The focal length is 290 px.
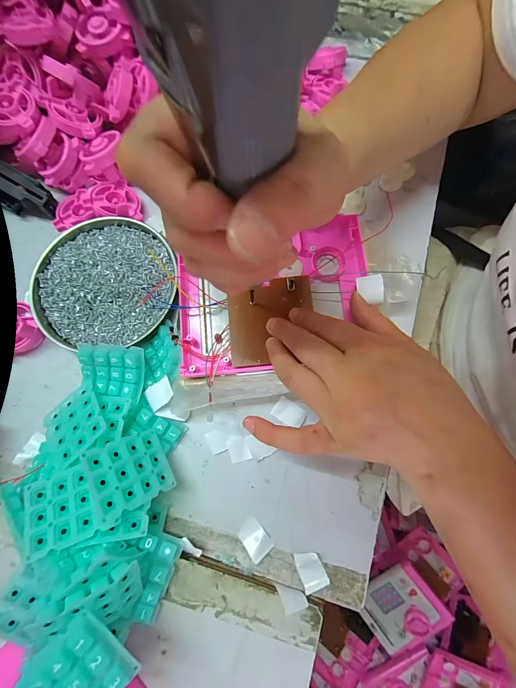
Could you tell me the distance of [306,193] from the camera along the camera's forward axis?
0.324ft

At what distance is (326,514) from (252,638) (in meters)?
0.103

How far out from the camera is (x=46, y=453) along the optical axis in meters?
0.237

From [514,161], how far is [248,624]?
1.018 meters

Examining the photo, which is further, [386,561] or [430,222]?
[386,561]

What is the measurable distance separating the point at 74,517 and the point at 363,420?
0.208 meters

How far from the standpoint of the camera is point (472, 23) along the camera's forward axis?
0.207 metres

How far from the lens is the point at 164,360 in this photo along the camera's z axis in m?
0.261

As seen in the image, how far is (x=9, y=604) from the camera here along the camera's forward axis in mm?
205

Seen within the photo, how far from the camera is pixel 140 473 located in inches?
8.75

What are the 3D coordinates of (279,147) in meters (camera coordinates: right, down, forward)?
(0.007, -0.066, 0.098)

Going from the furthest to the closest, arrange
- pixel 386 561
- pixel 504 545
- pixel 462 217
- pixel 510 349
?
pixel 462 217
pixel 386 561
pixel 510 349
pixel 504 545

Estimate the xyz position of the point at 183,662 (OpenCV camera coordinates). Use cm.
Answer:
(-5.6, 24.1, 22.1)

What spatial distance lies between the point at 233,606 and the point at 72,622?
0.112 m

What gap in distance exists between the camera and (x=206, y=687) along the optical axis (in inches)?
8.56

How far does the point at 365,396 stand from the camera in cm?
17.3

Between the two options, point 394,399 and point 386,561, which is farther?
point 386,561

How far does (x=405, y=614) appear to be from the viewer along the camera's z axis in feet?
2.014

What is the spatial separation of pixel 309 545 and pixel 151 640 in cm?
13.9

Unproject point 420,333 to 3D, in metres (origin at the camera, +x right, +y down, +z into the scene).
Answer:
(0.188, -0.012, 0.338)

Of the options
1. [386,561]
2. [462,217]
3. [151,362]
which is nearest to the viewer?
[151,362]

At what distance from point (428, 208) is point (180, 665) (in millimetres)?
467

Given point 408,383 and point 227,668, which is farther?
point 227,668
